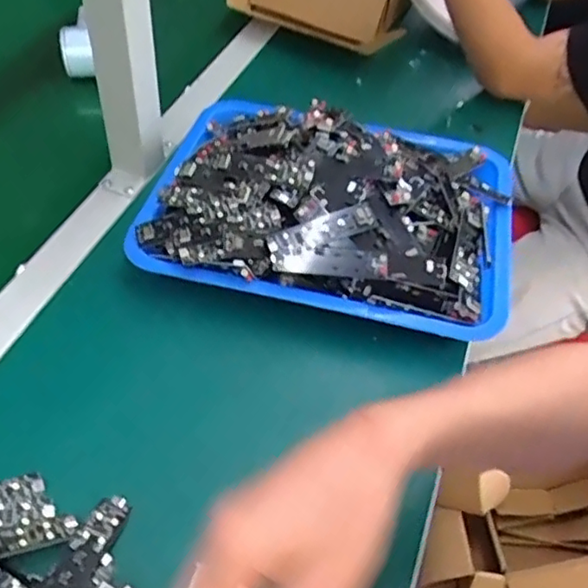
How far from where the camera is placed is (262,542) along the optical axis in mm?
280

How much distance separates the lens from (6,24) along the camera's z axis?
3.004 ft

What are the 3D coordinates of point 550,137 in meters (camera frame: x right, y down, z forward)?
(0.436, -0.267, 1.058)

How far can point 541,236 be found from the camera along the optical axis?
946 millimetres

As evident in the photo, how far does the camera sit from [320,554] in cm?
28.1

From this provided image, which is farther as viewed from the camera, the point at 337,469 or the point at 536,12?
the point at 536,12

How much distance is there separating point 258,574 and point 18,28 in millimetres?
915

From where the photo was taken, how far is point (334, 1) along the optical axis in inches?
32.62

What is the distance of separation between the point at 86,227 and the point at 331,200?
0.243 meters

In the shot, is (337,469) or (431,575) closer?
(337,469)

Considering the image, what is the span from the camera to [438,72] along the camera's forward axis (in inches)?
31.99

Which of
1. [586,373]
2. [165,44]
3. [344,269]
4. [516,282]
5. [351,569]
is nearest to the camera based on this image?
[351,569]

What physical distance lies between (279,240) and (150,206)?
0.428 feet

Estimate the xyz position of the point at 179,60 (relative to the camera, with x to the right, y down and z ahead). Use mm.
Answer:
(-212, -431, 1152)

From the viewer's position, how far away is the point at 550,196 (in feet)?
3.244

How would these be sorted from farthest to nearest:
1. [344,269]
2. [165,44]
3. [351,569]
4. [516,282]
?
[165,44] → [516,282] → [344,269] → [351,569]

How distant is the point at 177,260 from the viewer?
0.518 metres

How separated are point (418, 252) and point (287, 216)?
113mm

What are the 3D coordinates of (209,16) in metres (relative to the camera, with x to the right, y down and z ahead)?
(-0.143, -0.472, 1.060)

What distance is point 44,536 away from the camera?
39.3 centimetres

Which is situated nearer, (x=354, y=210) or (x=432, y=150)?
(x=354, y=210)

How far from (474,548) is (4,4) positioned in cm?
102.1

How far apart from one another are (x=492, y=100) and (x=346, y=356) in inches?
18.02
